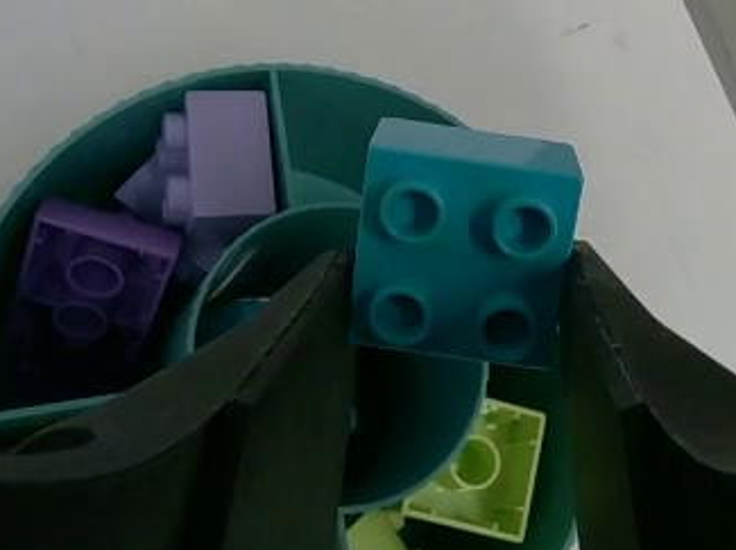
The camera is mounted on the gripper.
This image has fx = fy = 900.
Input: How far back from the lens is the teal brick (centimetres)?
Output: approx. 13cm
